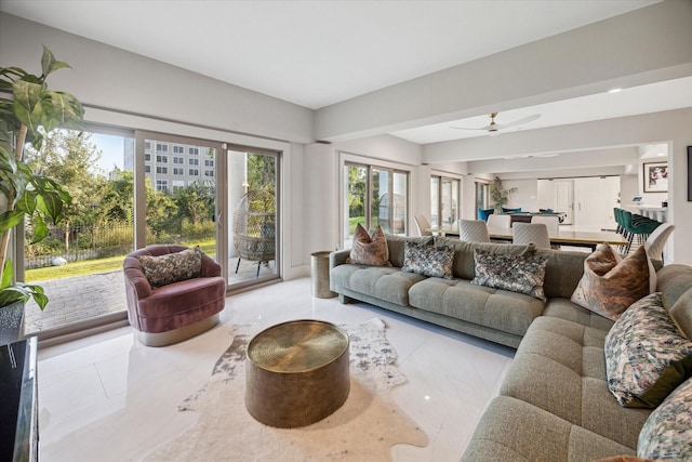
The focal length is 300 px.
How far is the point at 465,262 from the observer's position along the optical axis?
3.23 meters

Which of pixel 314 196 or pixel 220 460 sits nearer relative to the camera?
pixel 220 460

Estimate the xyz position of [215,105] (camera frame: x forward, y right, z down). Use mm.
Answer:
(3752, -1633, -1572)

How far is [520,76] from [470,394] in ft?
9.68

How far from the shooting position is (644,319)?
1439 millimetres

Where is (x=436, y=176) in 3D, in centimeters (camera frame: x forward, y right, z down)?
(862, 260, -156)

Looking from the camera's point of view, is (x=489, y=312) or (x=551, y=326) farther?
(x=489, y=312)

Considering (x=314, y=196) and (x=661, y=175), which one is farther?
(x=661, y=175)

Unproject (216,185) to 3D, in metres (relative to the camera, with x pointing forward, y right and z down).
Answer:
(3.99, -1.72, -0.60)

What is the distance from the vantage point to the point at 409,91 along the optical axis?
3.81m

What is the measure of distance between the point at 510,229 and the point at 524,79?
329 centimetres

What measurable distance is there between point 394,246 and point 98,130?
11.4ft

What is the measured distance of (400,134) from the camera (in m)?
6.68

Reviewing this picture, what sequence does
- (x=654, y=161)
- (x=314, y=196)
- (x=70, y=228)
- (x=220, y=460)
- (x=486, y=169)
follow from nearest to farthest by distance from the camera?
(x=220, y=460), (x=70, y=228), (x=314, y=196), (x=654, y=161), (x=486, y=169)

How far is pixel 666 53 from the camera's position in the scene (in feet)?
7.76

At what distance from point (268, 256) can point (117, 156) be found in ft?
7.59

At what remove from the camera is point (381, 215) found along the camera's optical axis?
675 cm

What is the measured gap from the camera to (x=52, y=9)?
7.84 feet

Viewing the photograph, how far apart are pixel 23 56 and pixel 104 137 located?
80cm

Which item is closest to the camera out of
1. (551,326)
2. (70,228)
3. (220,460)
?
(220,460)

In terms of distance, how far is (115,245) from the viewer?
127 inches

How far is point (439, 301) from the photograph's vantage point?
2.75 meters

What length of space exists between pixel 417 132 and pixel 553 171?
6878mm
